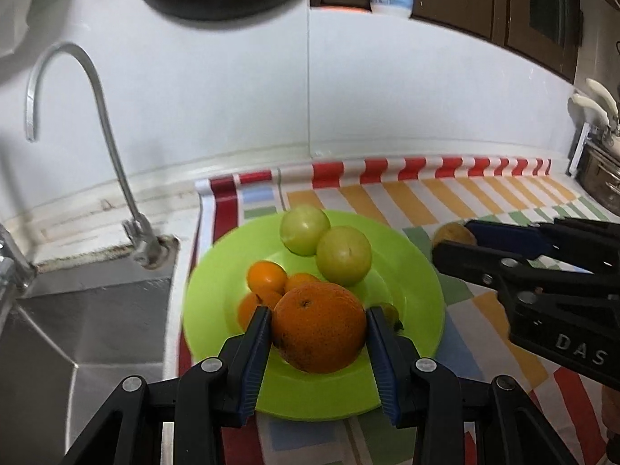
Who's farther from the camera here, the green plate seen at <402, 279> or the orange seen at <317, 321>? green plate
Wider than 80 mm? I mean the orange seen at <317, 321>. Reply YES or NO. NO
